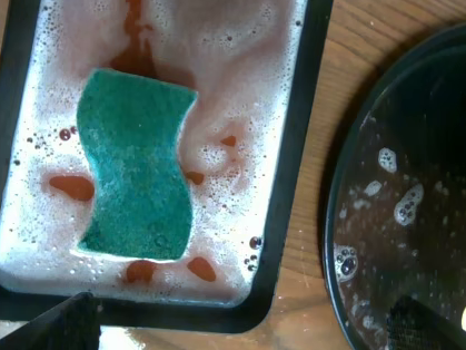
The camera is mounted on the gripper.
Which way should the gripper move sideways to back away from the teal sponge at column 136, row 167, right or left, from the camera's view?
Right
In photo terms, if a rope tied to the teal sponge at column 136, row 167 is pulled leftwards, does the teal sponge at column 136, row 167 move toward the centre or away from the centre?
Away from the centre
